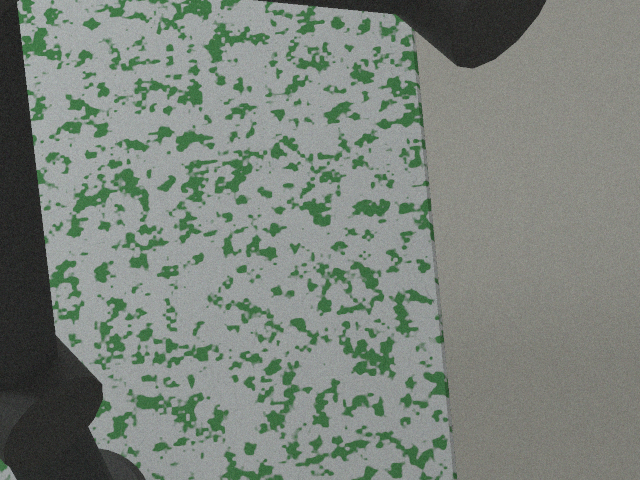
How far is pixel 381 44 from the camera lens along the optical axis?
131.3 centimetres

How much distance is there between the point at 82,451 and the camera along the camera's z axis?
104.4cm

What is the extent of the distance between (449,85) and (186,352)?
1.180 metres

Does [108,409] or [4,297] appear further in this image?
[108,409]

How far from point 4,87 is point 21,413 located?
21.0 cm

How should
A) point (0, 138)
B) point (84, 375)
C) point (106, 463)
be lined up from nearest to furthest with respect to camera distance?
point (0, 138) < point (84, 375) < point (106, 463)

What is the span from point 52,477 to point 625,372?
47.05 inches

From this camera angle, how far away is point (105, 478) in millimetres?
1089

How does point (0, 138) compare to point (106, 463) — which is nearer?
point (0, 138)

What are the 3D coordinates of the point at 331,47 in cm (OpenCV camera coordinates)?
(0.7, -12.4, 131.6)

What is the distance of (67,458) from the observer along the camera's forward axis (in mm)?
1033

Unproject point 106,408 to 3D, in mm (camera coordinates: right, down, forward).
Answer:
(-126, 99, 1202)

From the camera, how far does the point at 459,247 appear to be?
7.348 ft

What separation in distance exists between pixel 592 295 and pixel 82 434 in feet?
4.032

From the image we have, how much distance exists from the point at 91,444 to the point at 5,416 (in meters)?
0.108

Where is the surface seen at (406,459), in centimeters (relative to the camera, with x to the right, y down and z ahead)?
(4.9, 12.5, 116.7)

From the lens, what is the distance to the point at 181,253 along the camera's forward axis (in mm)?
1250

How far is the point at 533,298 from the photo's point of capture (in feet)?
7.215

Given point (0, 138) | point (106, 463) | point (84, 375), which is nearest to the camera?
point (0, 138)

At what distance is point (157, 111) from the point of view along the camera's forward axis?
1.305 m

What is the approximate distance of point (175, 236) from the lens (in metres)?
1.257

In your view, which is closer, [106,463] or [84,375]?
[84,375]

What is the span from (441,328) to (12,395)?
1.089 feet
